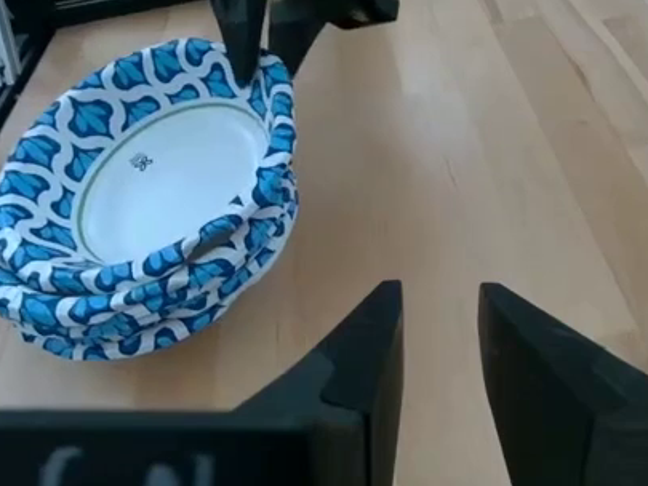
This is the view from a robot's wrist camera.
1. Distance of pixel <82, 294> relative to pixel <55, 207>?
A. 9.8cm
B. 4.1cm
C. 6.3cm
A
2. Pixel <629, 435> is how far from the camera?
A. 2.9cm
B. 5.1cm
B
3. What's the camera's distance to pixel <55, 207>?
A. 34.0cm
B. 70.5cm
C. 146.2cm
A
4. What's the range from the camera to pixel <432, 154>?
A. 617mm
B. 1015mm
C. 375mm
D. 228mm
C
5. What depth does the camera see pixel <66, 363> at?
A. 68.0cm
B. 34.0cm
B
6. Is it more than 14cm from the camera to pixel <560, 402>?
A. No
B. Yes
A
